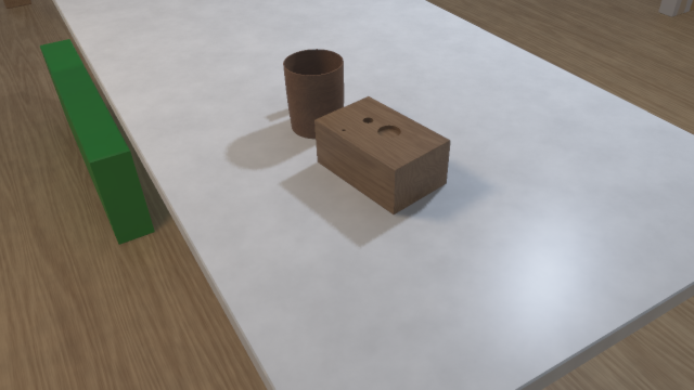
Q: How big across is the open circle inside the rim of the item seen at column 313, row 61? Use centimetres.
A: 8.5 centimetres
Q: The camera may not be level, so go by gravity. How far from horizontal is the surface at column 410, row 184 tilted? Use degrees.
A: 90 deg
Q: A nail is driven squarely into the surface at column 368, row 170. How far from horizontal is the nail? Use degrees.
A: 0 deg
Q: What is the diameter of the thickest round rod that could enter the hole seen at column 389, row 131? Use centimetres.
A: 3.1 centimetres
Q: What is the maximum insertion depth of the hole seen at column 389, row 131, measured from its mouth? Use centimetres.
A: 0.6 centimetres
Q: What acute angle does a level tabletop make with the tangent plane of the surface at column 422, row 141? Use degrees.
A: 0 deg
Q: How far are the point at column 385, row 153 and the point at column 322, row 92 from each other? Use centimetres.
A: 16.6 centimetres
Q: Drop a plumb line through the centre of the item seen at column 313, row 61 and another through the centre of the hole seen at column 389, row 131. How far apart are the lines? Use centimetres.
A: 17.0 centimetres
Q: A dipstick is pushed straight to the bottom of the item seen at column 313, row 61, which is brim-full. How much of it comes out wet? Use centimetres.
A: 10.2 centimetres
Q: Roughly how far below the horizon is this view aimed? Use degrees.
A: 38 deg
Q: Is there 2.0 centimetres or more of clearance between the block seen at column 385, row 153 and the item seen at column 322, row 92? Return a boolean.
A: True
